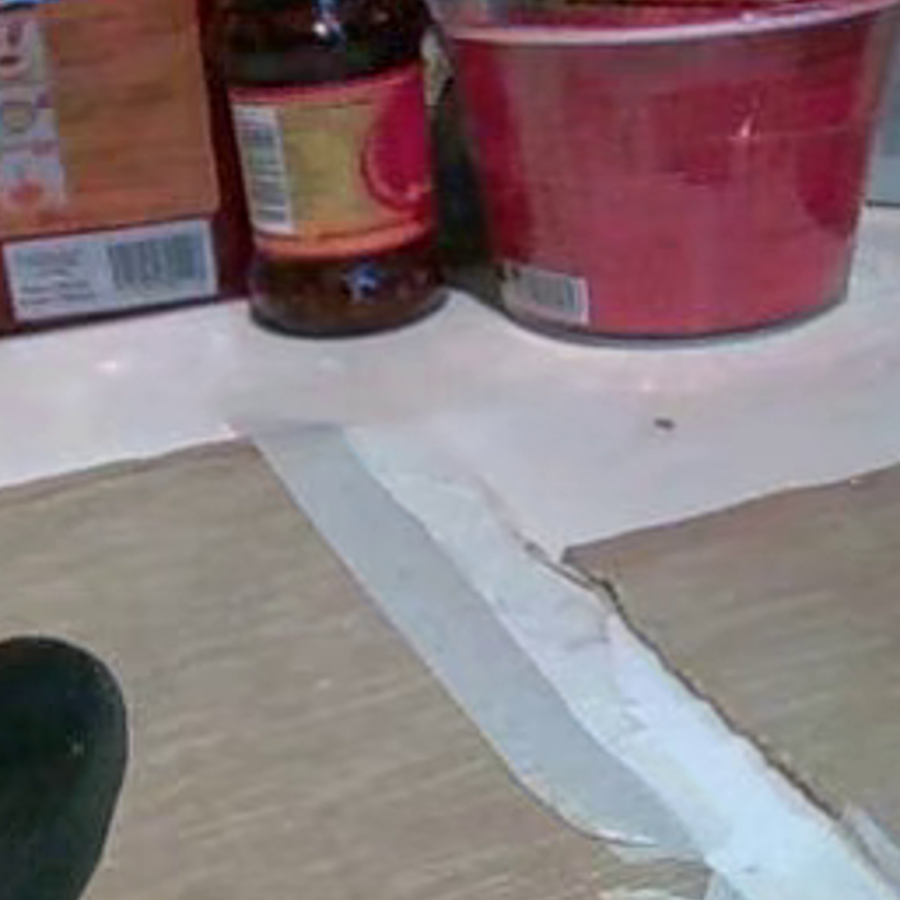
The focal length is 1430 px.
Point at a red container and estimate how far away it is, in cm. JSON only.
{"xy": [670, 159], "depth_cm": 35.1}
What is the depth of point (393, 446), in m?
0.344
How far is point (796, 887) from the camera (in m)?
0.199
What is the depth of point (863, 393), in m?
0.343
